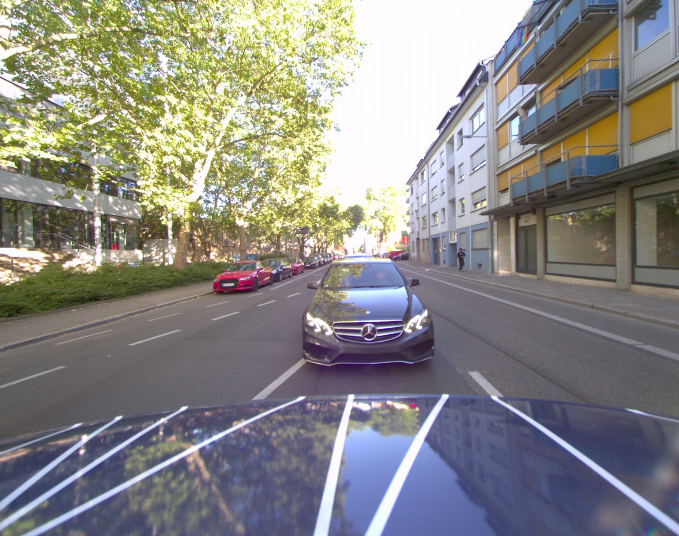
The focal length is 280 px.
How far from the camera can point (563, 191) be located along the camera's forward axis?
933 centimetres

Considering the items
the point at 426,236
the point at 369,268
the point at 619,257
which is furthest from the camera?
the point at 426,236

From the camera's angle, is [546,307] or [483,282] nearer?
[546,307]

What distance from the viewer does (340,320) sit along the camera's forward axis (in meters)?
3.64

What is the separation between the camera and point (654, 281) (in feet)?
25.5

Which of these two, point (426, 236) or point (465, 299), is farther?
point (426, 236)

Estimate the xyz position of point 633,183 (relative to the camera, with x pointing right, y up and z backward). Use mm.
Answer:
(9121, 2621, -8058)

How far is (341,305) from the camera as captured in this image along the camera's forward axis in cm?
420

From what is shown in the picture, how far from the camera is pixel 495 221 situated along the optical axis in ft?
54.2

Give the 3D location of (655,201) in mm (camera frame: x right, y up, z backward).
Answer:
(9557, 2006, -7847)

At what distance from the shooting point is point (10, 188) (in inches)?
717

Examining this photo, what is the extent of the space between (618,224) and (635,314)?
12.7ft

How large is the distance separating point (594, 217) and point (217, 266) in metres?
21.4

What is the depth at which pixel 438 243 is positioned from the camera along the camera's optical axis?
98.8 feet

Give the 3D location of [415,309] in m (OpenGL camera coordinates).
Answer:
(1.12, -0.59, -4.01)

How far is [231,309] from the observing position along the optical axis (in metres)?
9.43

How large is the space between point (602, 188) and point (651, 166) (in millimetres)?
2088

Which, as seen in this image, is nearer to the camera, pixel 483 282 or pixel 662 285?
pixel 662 285

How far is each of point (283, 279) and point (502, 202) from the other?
14.2m

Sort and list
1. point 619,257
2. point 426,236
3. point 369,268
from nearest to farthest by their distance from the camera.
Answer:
point 369,268 → point 619,257 → point 426,236

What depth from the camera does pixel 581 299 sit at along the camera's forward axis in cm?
857

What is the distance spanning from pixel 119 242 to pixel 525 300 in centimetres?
3197

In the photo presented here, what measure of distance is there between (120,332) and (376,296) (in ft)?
21.5
